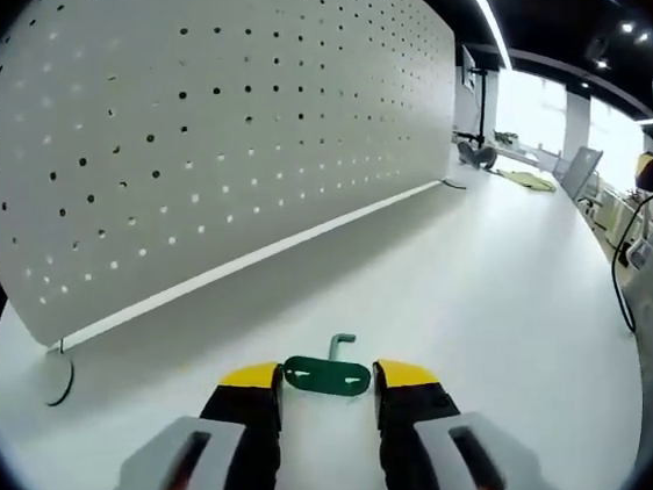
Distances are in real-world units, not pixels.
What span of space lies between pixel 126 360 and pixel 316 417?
0.136m

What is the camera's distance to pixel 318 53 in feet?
0.587

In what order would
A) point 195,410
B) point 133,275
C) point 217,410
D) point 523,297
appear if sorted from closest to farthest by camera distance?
point 217,410 < point 195,410 < point 133,275 < point 523,297

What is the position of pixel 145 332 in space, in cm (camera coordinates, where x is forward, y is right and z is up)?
(13.9, -13.6, -6.5)

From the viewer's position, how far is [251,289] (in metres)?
0.190

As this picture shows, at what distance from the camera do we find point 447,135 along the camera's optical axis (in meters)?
0.446

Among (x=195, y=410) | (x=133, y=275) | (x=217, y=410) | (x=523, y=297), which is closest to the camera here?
(x=217, y=410)

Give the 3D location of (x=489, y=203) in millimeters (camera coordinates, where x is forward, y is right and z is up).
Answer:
(398, 318, 81)

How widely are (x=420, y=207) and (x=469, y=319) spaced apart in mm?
230

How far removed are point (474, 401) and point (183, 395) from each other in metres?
0.169

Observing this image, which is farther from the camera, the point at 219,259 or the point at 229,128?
the point at 219,259

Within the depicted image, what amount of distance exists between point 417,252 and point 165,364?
243mm

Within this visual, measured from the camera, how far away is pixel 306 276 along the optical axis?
0.207m

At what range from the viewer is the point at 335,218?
0.287 m

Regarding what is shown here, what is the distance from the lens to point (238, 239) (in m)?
0.205

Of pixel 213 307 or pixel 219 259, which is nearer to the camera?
pixel 213 307

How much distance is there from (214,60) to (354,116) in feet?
0.542

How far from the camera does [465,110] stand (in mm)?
3930

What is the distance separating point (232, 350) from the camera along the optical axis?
0.453 feet

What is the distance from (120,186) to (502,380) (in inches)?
10.98

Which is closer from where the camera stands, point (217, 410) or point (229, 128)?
point (217, 410)

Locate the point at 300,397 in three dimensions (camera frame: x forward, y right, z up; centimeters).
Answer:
(11.3, -1.4, -8.2)

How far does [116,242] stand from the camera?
12.6 cm
